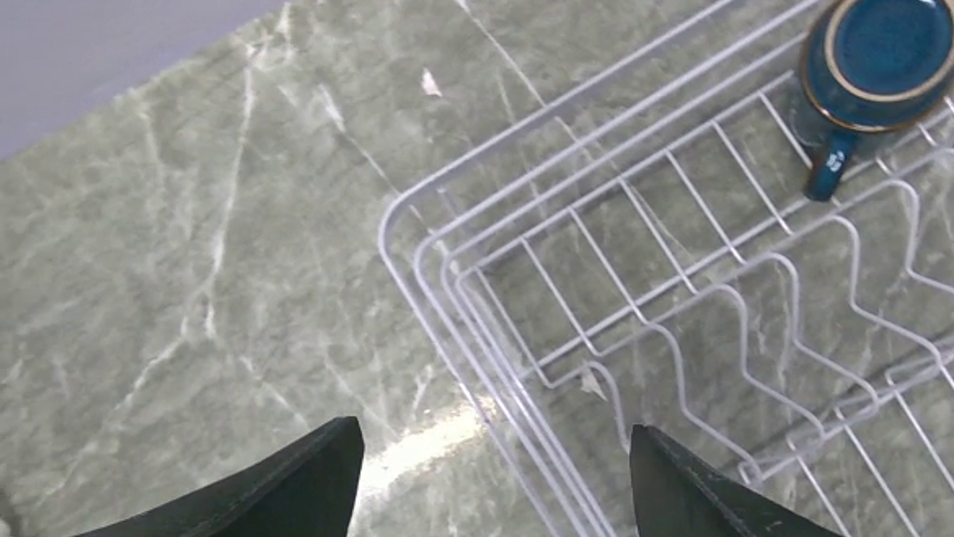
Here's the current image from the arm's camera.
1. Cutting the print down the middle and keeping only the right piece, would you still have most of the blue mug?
yes
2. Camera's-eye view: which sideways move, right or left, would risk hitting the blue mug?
right
